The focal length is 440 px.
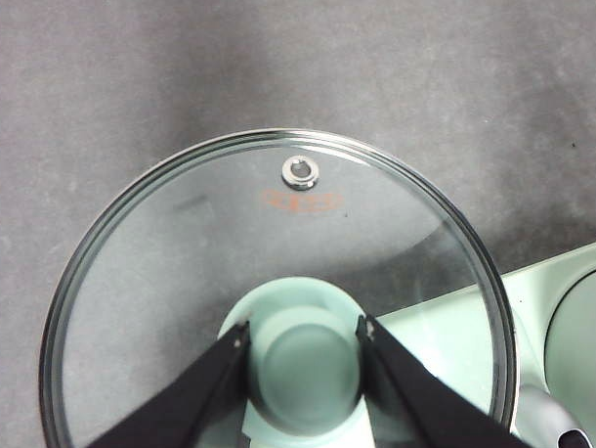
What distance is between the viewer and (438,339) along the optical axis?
0.804 feet

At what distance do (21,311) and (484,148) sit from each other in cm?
40.3

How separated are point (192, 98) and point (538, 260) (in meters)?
0.330

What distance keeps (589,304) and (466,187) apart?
13.6 cm

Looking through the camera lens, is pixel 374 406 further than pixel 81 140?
No

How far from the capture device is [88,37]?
387 millimetres

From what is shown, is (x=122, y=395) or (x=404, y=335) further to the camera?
(x=122, y=395)

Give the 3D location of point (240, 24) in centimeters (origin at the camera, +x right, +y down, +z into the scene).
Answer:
(-5.1, -17.9, 40.1)

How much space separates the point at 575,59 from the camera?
424 millimetres

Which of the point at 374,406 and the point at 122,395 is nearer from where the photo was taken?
the point at 374,406

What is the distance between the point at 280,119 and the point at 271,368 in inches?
12.21

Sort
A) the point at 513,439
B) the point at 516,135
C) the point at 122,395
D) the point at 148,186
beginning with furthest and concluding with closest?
the point at 516,135 > the point at 122,395 > the point at 148,186 > the point at 513,439

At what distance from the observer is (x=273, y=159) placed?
160mm

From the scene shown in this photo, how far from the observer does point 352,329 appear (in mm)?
112

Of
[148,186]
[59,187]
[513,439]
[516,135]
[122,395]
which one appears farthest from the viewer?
[516,135]

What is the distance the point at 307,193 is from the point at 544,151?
32.6cm

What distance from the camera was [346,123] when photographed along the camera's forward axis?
392 mm

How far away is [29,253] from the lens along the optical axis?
0.349 meters

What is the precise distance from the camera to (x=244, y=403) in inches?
4.32

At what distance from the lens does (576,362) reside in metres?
0.279

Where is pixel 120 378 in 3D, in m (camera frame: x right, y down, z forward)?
(-0.130, 0.113, 0.329)

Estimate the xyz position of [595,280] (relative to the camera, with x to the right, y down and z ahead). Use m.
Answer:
(0.213, 0.040, 0.316)
